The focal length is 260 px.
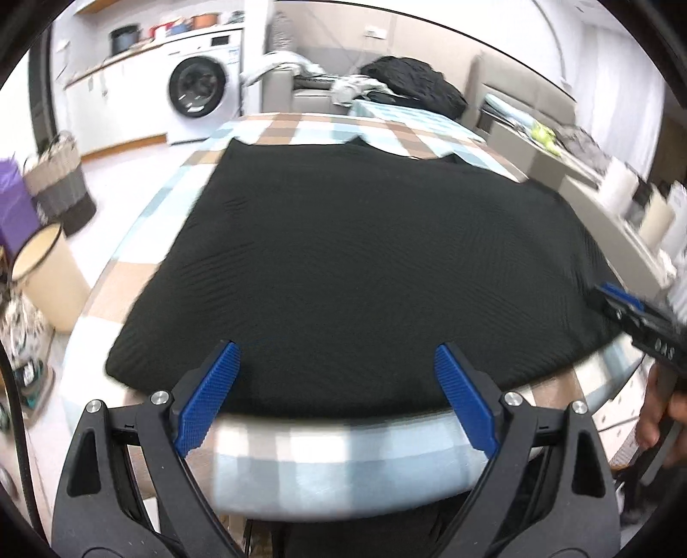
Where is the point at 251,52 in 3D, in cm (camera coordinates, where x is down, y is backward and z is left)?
(-175.0, -149.0, 68.4)

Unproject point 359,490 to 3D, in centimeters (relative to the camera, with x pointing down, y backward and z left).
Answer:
(12.4, -11.1, -1.3)

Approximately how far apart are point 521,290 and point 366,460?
199mm

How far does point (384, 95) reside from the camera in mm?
1583

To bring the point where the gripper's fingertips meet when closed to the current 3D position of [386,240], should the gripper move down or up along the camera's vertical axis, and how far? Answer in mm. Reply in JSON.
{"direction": "up", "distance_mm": 62}

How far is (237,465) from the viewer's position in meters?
0.11

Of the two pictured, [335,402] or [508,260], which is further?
[508,260]

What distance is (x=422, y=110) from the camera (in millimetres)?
1645

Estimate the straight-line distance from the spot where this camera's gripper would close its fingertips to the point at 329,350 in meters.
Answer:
0.03

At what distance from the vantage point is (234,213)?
24.2 cm

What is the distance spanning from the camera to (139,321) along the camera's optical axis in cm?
14.3

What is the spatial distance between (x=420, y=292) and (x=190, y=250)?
0.19 meters

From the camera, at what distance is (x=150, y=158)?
173.3cm

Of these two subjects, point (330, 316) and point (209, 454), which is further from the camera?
point (330, 316)

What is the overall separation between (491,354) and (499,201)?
0.826ft

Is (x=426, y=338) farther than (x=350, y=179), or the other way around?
(x=350, y=179)

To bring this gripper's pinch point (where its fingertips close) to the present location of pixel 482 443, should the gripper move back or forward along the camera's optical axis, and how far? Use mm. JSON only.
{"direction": "back", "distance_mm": 70}

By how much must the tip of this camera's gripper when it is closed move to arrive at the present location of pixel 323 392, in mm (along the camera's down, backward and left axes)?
(35, -11, 8)

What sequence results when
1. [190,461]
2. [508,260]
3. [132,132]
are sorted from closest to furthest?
[190,461] < [508,260] < [132,132]

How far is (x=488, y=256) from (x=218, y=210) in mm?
273

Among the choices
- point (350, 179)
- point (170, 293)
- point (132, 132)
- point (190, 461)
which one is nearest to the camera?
point (190, 461)

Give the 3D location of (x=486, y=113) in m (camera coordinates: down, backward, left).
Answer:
(-1.790, -2.251, -1.698)

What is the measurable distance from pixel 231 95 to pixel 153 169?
2.925 ft

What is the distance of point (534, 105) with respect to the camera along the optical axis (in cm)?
216.8

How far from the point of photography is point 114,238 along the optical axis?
3.327 feet

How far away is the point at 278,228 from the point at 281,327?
101 millimetres

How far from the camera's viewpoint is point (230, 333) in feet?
0.51
